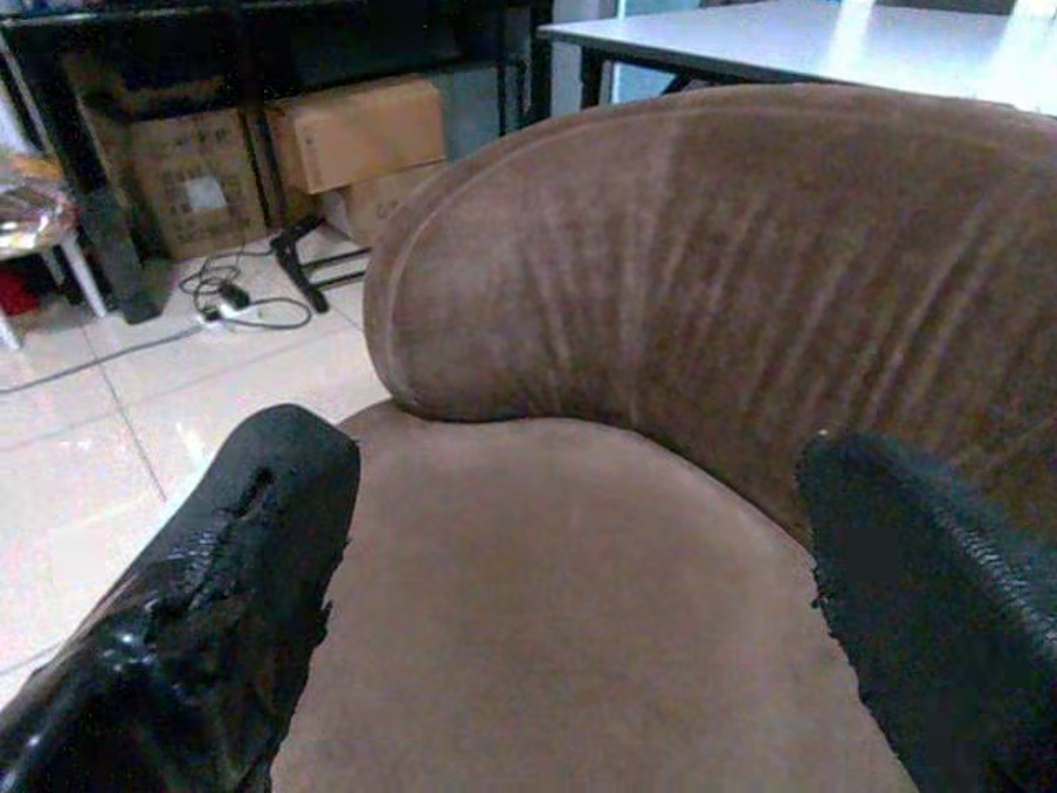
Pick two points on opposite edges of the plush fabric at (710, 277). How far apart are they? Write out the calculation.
Actual size ≈ 39.8 cm
Edges: (710, 90), (710, 471)
Apparent size = 471 - 90 = 381 px
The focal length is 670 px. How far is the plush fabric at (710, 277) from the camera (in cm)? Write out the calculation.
Distance = focal length * actual size / apparent size = 670 * 39.8 / 381 = 70.0 cm
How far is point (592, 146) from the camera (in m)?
0.708
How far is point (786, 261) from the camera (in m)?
0.615
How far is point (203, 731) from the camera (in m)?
0.061
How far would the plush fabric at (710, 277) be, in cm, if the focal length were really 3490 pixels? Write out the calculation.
Distance = focal length * actual size / apparent size = 3490 * 39.8 / 381 = 364.6 cm
